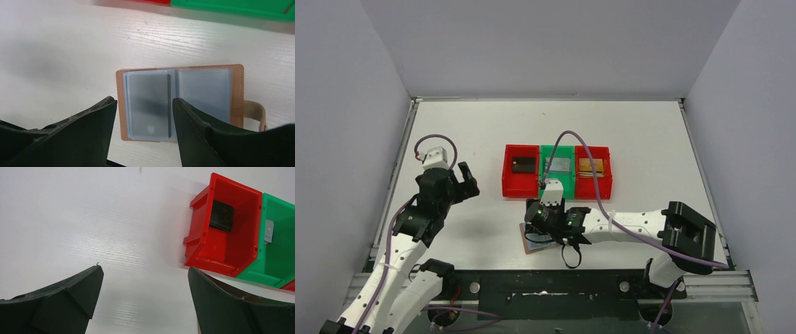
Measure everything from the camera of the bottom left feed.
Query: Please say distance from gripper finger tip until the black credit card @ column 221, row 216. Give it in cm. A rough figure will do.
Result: Approx. 28 cm
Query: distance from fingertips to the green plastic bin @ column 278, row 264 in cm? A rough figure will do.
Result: Approx. 37 cm
